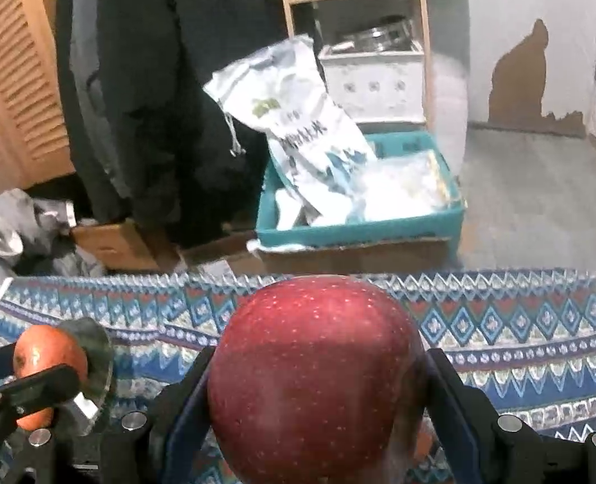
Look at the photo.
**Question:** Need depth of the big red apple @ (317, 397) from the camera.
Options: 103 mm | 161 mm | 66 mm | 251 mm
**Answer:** 66 mm

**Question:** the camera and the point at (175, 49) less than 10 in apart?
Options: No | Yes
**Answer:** No

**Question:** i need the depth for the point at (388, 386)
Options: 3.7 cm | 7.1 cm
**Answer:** 7.1 cm

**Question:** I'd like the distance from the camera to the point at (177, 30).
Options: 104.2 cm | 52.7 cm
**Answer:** 52.7 cm

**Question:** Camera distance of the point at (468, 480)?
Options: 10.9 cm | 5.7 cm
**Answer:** 5.7 cm

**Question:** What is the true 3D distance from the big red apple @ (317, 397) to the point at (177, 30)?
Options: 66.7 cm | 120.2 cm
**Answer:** 66.7 cm

